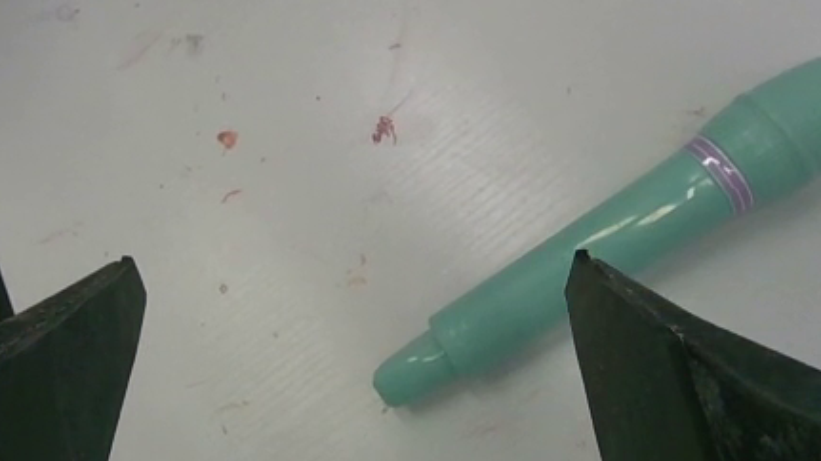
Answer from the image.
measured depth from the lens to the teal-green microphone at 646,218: 305 millimetres
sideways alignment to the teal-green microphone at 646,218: Right 114 millimetres
